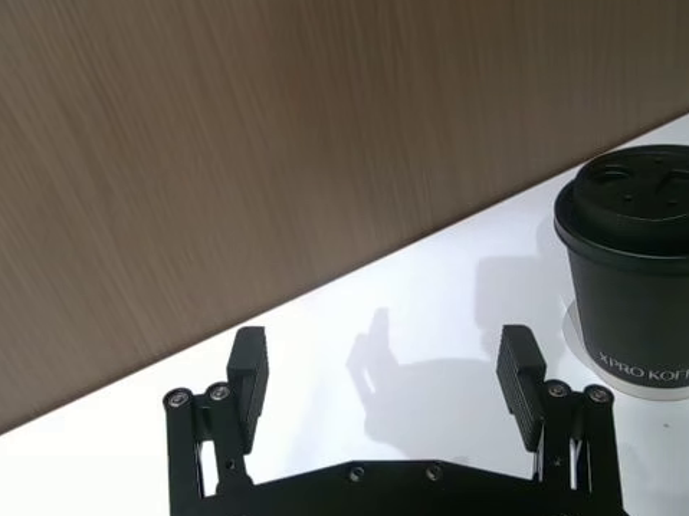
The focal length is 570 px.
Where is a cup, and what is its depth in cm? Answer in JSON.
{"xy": [666, 226], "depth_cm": 21.4}
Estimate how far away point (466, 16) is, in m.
0.394
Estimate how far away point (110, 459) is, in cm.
29.5
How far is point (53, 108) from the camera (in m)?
0.299
